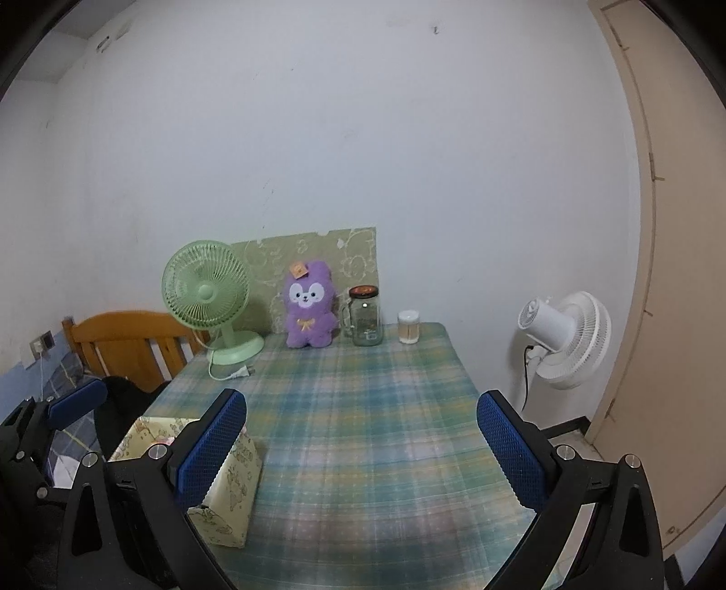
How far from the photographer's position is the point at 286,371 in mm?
617

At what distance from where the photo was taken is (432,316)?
0.804 m

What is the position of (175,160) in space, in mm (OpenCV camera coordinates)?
(-560, -456, 612)

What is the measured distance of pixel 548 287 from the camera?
2.528ft

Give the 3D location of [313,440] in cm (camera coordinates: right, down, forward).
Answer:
(-7.8, 21.0, 41.9)

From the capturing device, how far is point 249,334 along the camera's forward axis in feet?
2.490

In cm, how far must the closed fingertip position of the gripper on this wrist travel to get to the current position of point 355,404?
39.4

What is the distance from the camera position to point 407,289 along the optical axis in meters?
0.775

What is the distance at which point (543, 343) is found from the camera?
64.7 cm

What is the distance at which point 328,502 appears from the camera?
307 mm

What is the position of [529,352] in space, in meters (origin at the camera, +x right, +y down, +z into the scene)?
(0.473, 0.114, 0.680)

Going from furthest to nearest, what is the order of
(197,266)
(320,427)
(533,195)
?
(533,195), (197,266), (320,427)

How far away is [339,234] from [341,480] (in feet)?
1.910

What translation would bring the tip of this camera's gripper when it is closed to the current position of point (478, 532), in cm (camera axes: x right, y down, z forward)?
(13.9, 22.8, 10.6)

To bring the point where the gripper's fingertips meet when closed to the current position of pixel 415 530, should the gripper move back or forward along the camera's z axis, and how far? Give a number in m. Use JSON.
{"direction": "forward", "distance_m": 0.127}

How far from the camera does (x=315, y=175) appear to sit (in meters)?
0.659

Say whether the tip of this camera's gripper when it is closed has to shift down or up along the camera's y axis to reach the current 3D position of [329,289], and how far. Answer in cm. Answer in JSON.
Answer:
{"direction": "up", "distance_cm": 9.5}

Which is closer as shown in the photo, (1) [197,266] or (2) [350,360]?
(1) [197,266]

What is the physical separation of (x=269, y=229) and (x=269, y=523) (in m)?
0.675

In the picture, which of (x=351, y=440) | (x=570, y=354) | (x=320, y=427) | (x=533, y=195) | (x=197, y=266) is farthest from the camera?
(x=533, y=195)

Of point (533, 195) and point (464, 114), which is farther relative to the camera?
point (533, 195)

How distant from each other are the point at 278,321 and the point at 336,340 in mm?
195

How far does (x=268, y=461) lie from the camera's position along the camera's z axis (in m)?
0.375

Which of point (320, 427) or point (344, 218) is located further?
point (344, 218)

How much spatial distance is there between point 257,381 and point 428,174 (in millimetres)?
665

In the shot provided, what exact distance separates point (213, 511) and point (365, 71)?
926mm

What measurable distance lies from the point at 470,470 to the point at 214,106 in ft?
3.359
